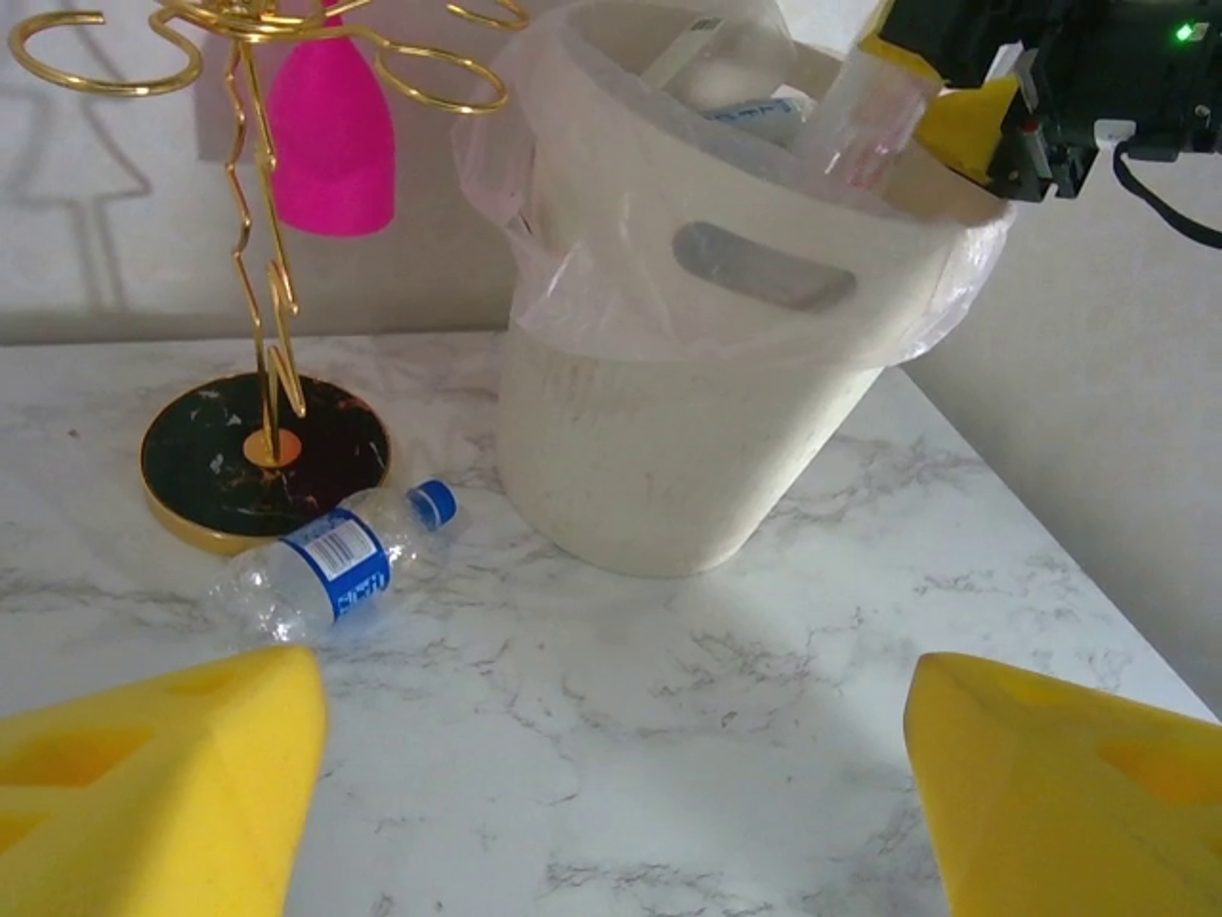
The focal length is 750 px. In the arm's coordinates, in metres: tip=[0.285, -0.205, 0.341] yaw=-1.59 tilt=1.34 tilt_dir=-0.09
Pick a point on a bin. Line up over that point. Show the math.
Bin: pixel (669, 440)
Spot straight below the gripper: below the picture
Offset right in the picture ≈ 0.086 m
Offset up in the picture ≈ 0.274 m
Picture right, in the arm's axes = (cos(yaw), sin(yaw)) = (cos(-1.59), sin(-1.59)) = (-0.019, -1.000)
Picture up, in the arm's axes = (-sin(yaw), cos(yaw)) = (1.000, -0.019)
Move = offset right × picture right + offset up × picture up = 0.086 × (-0.019, -1.000) + 0.274 × (1.000, -0.019) = (0.272, -0.091) m
Goal = tip + move = (0.285, -0.205) + (0.272, -0.091) = (0.557, -0.296) m
Distance to move = √(0.272² + (-0.091)²) = 0.287 m
Lined up already (within 0.02 m)? 0.287 ≥ 0.02, so no
